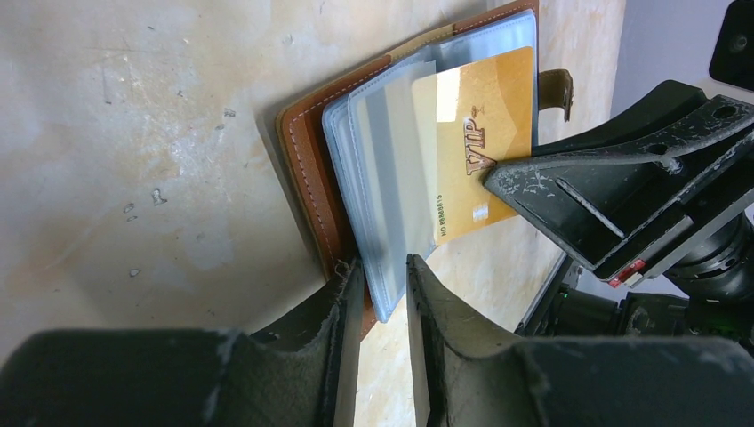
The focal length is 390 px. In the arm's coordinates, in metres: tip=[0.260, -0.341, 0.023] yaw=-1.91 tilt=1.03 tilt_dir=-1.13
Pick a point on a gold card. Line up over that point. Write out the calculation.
Gold card: pixel (483, 102)
Spot straight below the gripper: (381, 262)
Error right in the picture ~ 0.048 m
Error up in the picture ~ 0.062 m
Picture right, in the arm's axes = (cos(yaw), sin(yaw)) = (cos(-1.91), sin(-1.91)) = (-0.333, -0.943)
Picture up, in the arm's axes = (-sin(yaw), cos(yaw)) = (0.943, -0.333)
Move = error right * picture right + error up * picture up = 0.048 * (-0.333, -0.943) + 0.062 * (0.943, -0.333) = (0.042, -0.066) m
Target = tip + move = (0.260, -0.341) + (0.042, -0.066) = (0.302, -0.407) m
Length of the move = sqrt(0.042**2 + (-0.066)**2) = 0.078 m
Lined up to begin with (within 0.02 m)? 0.078 >= 0.02, so no
